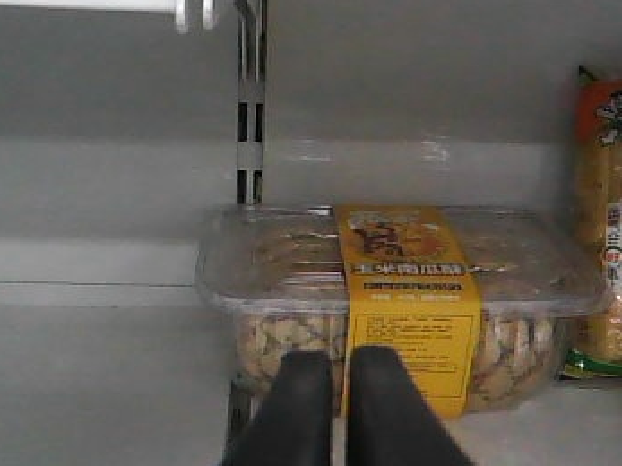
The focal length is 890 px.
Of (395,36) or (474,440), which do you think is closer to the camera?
(474,440)

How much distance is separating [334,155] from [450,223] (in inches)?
3.75

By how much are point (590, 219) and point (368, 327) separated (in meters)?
0.19

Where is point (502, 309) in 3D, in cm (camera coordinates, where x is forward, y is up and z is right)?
(49.4, -4.2, 10.7)

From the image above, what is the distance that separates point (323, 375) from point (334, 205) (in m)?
0.53

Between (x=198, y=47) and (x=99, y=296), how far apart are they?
20.0 cm

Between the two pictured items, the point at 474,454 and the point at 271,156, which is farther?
the point at 271,156

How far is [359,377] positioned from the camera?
0.11 metres

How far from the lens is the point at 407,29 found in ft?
1.94

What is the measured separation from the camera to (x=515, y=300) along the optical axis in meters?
0.49

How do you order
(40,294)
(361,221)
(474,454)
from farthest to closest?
(40,294) > (361,221) > (474,454)

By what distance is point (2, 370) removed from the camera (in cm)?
58.1

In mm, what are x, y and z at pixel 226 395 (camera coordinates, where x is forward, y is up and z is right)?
(565, -102, -53)

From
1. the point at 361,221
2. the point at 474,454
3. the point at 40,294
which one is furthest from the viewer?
the point at 40,294

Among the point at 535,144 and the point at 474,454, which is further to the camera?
the point at 535,144

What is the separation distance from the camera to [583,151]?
58.8cm

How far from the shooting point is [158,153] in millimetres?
623

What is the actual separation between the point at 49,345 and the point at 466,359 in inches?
11.25

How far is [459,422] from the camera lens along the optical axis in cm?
53.5

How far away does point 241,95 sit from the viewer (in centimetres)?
60.8

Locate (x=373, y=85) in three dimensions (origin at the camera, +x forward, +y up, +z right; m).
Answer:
(0.605, 0.102, 0.043)

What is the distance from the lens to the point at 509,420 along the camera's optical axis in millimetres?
541

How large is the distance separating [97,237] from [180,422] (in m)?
0.17
